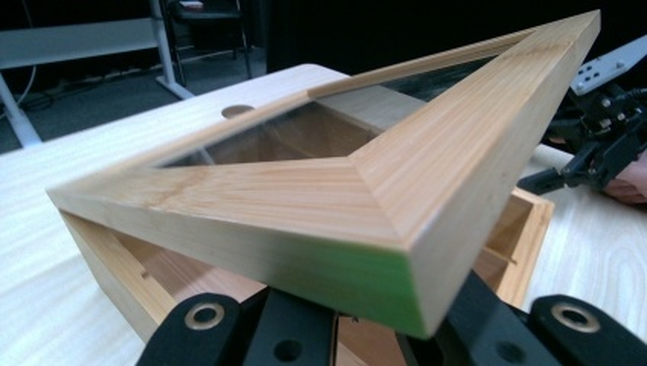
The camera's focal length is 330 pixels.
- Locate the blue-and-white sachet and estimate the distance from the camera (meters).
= no blue-and-white sachet visible
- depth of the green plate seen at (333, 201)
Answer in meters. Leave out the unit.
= no green plate in this image
